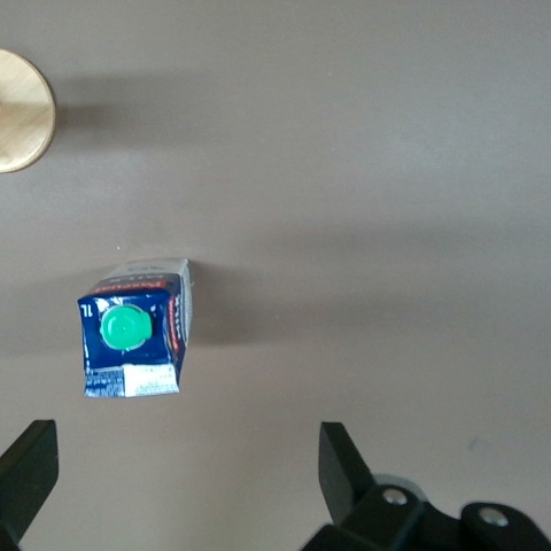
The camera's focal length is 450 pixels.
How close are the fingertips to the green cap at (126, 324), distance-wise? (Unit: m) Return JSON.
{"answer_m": 0.161}
